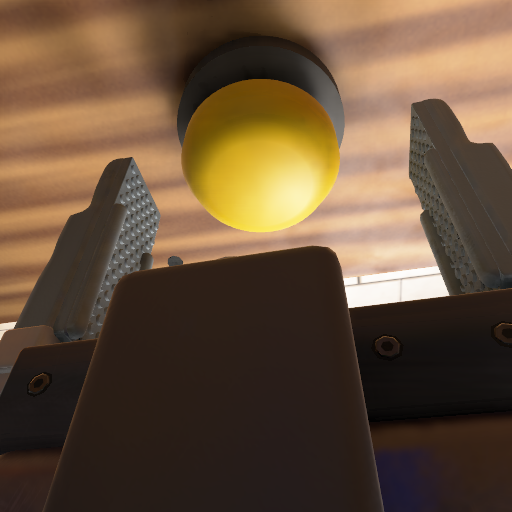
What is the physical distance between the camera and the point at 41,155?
0.197 meters

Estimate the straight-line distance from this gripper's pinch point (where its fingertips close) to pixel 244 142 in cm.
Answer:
1.9

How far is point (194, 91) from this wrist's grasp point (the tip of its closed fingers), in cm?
4.2

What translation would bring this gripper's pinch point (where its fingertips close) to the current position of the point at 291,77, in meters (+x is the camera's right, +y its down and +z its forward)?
(0.007, -0.032, 0.001)

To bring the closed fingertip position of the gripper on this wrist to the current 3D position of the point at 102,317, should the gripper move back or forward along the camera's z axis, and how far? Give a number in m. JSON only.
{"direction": "back", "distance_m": 0.039}

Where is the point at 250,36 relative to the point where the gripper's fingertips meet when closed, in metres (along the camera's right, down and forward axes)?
(-0.008, -0.048, 0.005)

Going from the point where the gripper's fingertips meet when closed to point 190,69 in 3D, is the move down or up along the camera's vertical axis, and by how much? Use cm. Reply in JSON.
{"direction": "up", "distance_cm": 4.0}

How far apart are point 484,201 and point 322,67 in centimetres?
8.9

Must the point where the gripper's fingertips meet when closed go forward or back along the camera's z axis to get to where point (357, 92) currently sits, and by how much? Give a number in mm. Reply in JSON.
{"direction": "forward", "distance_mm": 20}

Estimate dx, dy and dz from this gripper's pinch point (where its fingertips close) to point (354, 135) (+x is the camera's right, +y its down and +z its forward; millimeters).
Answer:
(37, -20, 33)

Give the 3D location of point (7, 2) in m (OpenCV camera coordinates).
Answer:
(-0.088, -0.090, 0.152)

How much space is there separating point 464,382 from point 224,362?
0.037m

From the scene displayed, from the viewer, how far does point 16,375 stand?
8.0cm

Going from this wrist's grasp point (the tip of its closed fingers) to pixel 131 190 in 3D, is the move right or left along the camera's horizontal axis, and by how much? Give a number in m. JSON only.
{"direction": "left", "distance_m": 0.048}

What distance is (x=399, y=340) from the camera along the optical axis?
6.8 centimetres

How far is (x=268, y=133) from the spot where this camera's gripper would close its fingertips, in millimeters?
19

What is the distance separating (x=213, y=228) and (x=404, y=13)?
0.419 ft

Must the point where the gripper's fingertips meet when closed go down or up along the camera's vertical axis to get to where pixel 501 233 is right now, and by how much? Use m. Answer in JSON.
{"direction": "down", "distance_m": 0.028}

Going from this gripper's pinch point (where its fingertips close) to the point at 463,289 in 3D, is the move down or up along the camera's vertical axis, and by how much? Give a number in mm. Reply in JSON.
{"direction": "down", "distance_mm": 41}

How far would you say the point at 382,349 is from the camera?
0.067 metres
